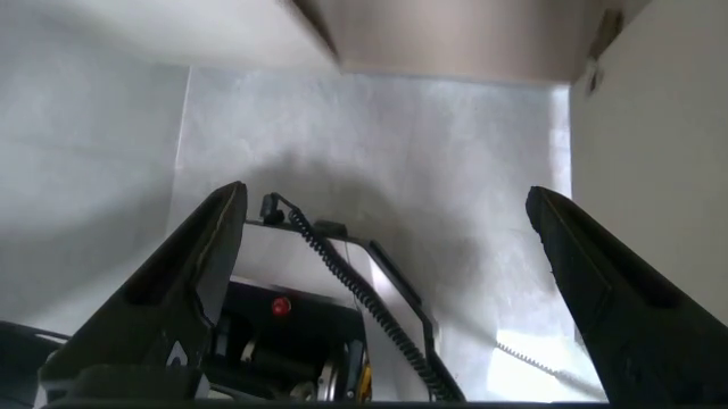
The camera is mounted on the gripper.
From where this photo was taken, how far away is the spot at (x=431, y=33)? Answer: 18.6 inches
From where this photo was taken, how far away is the spot at (x=266, y=372)? Answer: 21.5 inches
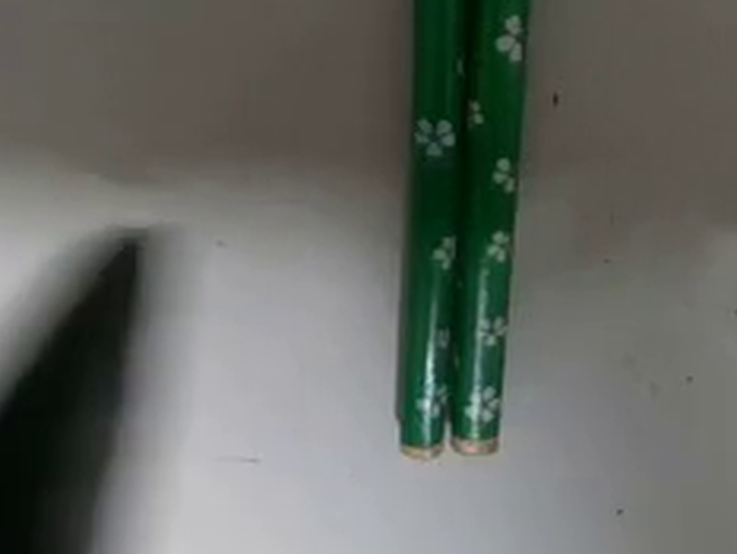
From where this photo was taken, how far away is the spot at (x=732, y=327)? Answer: 5.9 inches
From where this photo was taken, how far away is the spot at (x=583, y=220)? Answer: 5.7 inches
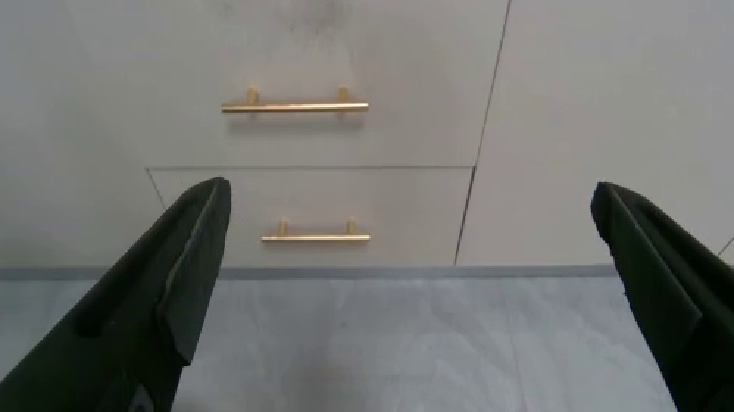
From where this photo was taken, how far away is the spot at (x=553, y=96)? Answer: 21.2 inches
From where this photo was taken, how far away is the spot at (x=66, y=167)? Answer: 24.6 inches
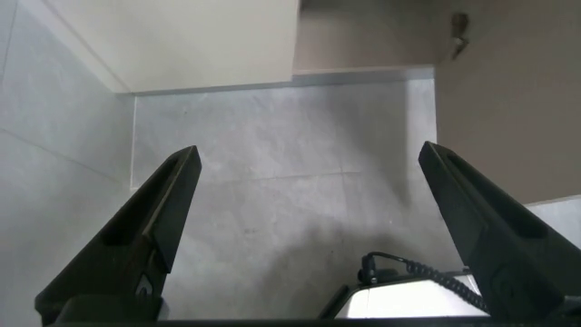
From where this photo was taken, how far away is the spot at (x=463, y=306)? Answer: 18.7 inches
From where this photo was taken, how far away is the spot at (x=439, y=119)? Answer: 27.8 inches
